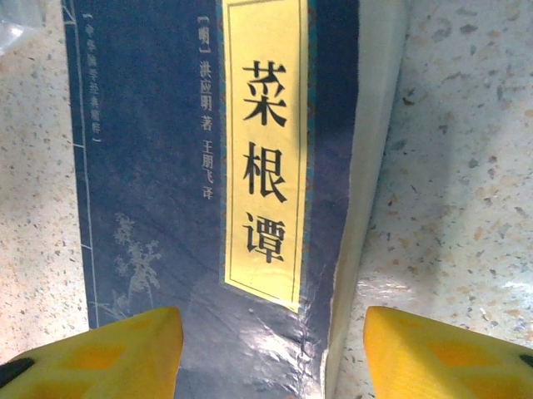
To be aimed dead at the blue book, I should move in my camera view up.
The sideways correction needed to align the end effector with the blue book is 1.7 cm left.
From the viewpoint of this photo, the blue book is 11.3 cm away.
